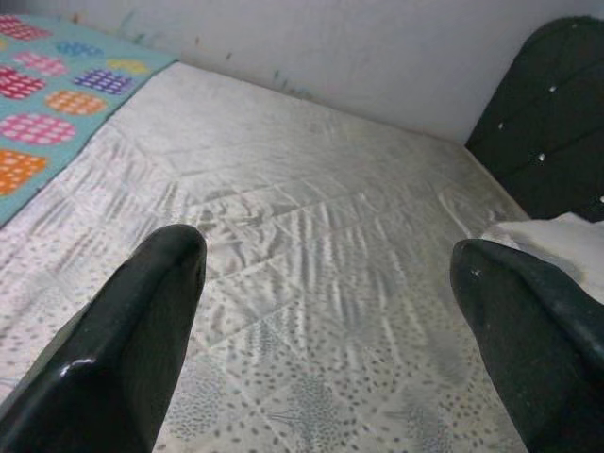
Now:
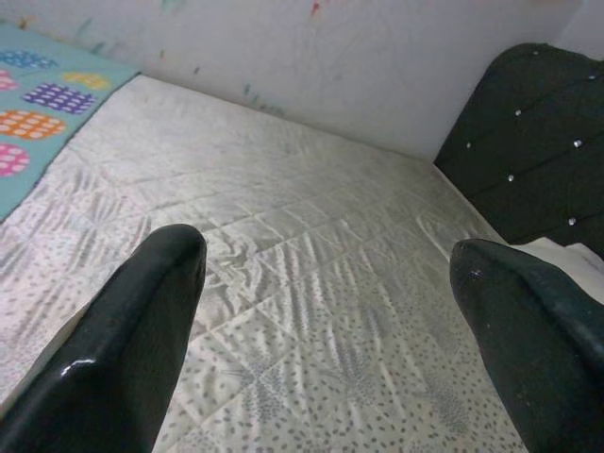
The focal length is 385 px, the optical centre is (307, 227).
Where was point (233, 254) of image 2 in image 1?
[250, 216]
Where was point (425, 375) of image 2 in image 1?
[427, 332]
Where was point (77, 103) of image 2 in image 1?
[119, 85]
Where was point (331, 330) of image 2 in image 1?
[337, 286]
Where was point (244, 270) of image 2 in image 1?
[259, 230]
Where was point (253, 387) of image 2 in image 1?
[257, 325]
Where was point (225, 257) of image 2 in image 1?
[242, 218]
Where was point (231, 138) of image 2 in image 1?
[258, 118]
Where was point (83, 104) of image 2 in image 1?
[123, 86]
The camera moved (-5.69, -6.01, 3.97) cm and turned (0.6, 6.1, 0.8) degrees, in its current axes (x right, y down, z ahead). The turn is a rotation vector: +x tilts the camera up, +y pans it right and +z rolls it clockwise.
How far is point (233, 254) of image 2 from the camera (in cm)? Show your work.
In image 1: (250, 216)
Lens distortion: small
Corrected for the turn = (250, 216) rotated by (-0.6, -6.1, -0.8) degrees = (207, 221)
Disparity in y = 221 − 254 = -33 px
Pixels from centre = 221 − 227 = -6 px
Depth = (focal length × move down − pixels from centre × move ahead) ÷ disparity = (385 × (-6.01) − (-6) × 3.97) ÷ (-33) = (-2313.85 − (-23.82)) ÷ (-33) = -2290.03 ÷ (-33) = 69.4 cm
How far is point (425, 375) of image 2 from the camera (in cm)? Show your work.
In image 1: (427, 332)
Lens distortion: small
Corrected for the turn = (427, 332) rotated by (-0.6, -6.1, -0.8) degrees = (385, 332)
Disparity in y = 332 − 375 = -43 px
Pixels from centre = 332 − 227 = 105 px
Depth = (focal length × move down − pixels from centre × move ahead) ÷ disparity = (385 × (-6.01) − 105 × 3.97) ÷ (-43) = (-2313.85 − 416.85) ÷ (-43) = -2730.7 ÷ (-43) = 63.5 cm
